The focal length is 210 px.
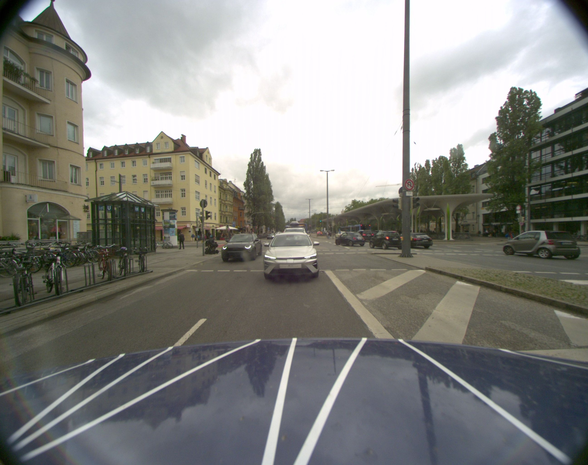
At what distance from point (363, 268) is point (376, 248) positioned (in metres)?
11.4

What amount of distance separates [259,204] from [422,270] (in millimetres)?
63927

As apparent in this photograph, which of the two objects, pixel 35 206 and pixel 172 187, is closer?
pixel 35 206

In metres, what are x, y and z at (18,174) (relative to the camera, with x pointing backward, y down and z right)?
(-16.31, -4.79, -21.83)

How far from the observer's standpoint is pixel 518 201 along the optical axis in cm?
3783

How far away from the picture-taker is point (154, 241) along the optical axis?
14.6 metres

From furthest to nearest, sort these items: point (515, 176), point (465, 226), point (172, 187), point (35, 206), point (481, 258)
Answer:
point (465, 226) > point (515, 176) > point (172, 187) > point (35, 206) > point (481, 258)

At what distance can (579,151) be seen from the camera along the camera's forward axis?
1277 inches

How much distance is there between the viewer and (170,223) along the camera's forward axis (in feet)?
71.1

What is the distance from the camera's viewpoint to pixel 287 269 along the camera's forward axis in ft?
19.2

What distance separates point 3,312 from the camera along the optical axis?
4.56 m

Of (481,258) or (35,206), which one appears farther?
(35,206)

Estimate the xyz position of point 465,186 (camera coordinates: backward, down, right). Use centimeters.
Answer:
(-5540, -1283, 4576)

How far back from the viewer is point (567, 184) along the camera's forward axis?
36017 millimetres

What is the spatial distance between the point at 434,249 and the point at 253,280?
17056 millimetres

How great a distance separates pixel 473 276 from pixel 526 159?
166ft

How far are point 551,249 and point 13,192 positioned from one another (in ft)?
111

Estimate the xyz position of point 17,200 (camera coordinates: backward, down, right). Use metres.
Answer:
(-14.83, -2.49, -19.93)

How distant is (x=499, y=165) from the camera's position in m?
40.1

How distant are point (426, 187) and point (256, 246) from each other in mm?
79385

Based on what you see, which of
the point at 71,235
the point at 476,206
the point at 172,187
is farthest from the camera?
the point at 476,206

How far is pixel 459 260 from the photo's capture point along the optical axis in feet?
35.5

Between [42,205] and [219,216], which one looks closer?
[42,205]
